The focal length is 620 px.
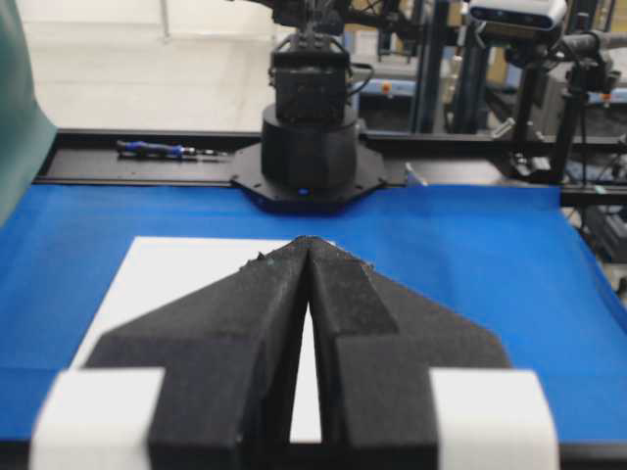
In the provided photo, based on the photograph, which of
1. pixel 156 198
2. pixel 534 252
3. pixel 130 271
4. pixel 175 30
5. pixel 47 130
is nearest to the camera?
pixel 130 271

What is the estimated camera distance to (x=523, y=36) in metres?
0.567

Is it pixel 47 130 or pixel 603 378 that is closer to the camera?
pixel 603 378

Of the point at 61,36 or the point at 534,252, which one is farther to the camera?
the point at 61,36

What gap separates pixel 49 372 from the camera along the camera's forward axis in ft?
0.324

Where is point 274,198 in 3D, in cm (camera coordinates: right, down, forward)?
(-4.0, -5.6, 76.9)

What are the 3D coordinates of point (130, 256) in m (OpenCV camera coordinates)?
(-0.189, 0.012, 0.676)

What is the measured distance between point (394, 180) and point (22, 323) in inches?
29.43

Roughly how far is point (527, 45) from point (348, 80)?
21.3 cm

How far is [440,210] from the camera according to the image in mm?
778

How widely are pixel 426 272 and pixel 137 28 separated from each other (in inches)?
173.44

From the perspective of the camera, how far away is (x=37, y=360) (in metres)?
0.095

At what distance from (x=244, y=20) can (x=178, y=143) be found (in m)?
3.614

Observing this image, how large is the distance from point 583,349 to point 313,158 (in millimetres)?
680

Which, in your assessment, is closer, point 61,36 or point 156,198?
point 156,198

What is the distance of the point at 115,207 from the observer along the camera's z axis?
788mm

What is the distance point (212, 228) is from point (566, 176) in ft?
1.598

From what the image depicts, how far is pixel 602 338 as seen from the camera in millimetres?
96

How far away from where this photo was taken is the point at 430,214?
0.768 meters

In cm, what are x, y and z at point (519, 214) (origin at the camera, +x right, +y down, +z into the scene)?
(25.4, -3.6, 76.6)

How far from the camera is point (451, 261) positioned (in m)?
0.151

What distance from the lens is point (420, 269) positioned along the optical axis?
2.192 feet

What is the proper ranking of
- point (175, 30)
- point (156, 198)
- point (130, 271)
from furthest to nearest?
point (175, 30) > point (156, 198) > point (130, 271)
